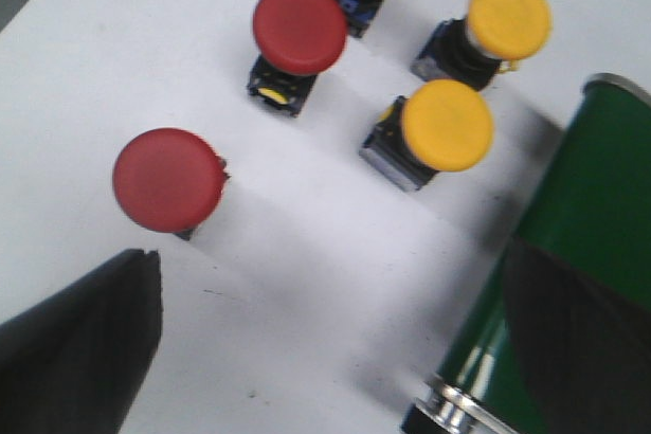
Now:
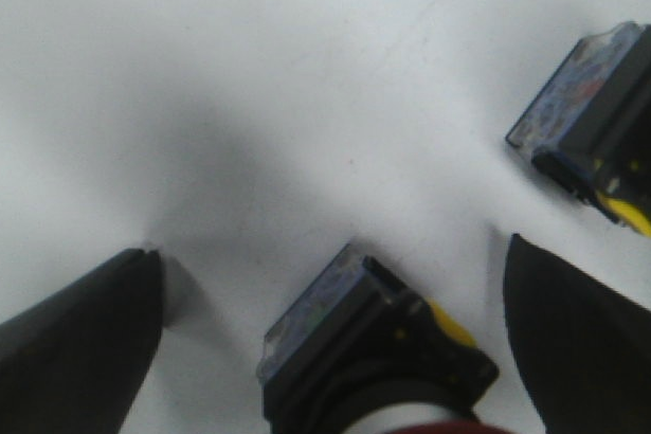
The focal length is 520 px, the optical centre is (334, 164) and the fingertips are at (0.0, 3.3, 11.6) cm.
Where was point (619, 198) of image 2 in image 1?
[261, 86]
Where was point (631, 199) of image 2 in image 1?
[266, 85]
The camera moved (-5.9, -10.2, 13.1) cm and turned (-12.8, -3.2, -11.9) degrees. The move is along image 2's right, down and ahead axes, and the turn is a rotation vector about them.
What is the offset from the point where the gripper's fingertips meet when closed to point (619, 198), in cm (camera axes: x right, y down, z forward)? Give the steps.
In image 1: (261, 86)
Lens distortion: small
Without the rotation = (261, 86) rotated by (12.8, 3.2, 11.9) degrees = (318, -49)
Shift in x = 318 - 619 = -301 px
Pixels from centre = 318 - 334 = -16 px
Depth = (focal length * move right - pixels from centre * move ahead) / shift = (520 * (-5.9) - (-16) * 13.1) / (-301) = (-3068 - (-209.6)) / (-301) = -2858.4 / (-301) = 9.5 cm
Right of the camera = (x - centre x) * depth / focal length = (619 - 334) * 9.5 / 520 = 5.2 cm
Down from the camera = (y - centre y) * depth / focal length = (198 - 164) * 9.5 / 520 = 0.6 cm
Offset = (right, down, depth) - fingertips = (5.2, 0.6, 9.5) - (0.0, 3.3, 11.6) = (5.2, -2.7, -2.1) cm
Between the fingers? no
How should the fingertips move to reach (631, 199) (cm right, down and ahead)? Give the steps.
In image 1: (266, 85)
Lens distortion: small
Without the rotation = (266, 85) rotated by (12.8, 3.2, 11.9) degrees = (323, -49)
Shift in x = 323 - 631 = -308 px
Pixels from centre = 323 - 334 = -11 px
Depth = (focal length * move right - pixels from centre * move ahead) / shift = (520 * (-5.9) - (-11) * 13.1) / (-308) = (-3068 - (-144.1)) / (-308) = -2923.9 / (-308) = 9.5 cm
Right of the camera = (x - centre x) * depth / focal length = (631 - 334) * 9.5 / 520 = 5.4 cm
Down from the camera = (y - centre y) * depth / focal length = (199 - 164) * 9.5 / 520 = 0.6 cm
Offset = (right, down, depth) - fingertips = (5.4, 0.6, 9.5) - (0.0, 3.3, 11.6) = (5.4, -2.7, -2.1) cm
Between the fingers? no
